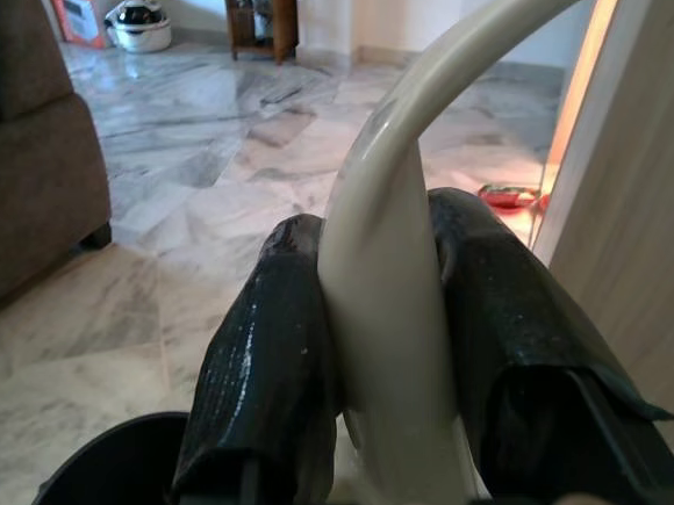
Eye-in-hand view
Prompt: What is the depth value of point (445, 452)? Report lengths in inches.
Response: Around 3.1 in.

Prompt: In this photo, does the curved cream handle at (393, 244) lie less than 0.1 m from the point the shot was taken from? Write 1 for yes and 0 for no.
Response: 1

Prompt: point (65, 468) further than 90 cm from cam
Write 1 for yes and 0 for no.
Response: 0

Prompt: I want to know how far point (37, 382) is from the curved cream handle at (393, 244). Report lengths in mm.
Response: I get 1140 mm.

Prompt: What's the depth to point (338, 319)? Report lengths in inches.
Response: About 2.8 in from the camera.

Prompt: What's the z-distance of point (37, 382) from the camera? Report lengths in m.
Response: I'd say 0.977 m.

